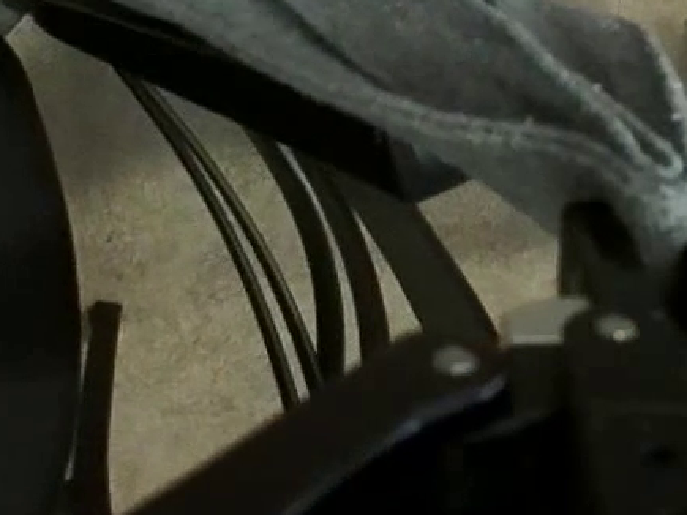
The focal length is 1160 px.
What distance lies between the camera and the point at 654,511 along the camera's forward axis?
0.09 meters

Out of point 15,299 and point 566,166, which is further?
point 15,299

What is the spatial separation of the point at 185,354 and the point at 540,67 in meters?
1.13

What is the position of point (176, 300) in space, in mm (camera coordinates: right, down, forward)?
(-172, 44, 1233)

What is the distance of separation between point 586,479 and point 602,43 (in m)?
0.08

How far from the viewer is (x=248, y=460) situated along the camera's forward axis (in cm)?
10.7

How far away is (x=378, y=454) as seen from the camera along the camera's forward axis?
10.7 cm

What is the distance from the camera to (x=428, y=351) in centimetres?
12.1

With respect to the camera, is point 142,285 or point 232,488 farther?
point 142,285

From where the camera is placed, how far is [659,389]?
0.373 ft

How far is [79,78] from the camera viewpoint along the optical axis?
1.12m

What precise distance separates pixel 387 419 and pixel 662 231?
0.06 metres

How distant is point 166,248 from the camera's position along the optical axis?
121.0 centimetres

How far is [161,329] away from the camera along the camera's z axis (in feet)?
4.07

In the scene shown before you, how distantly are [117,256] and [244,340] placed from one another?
167 mm

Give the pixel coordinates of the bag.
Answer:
(373, 29)

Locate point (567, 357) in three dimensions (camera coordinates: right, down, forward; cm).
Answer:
(2.4, 1.1, 12.3)
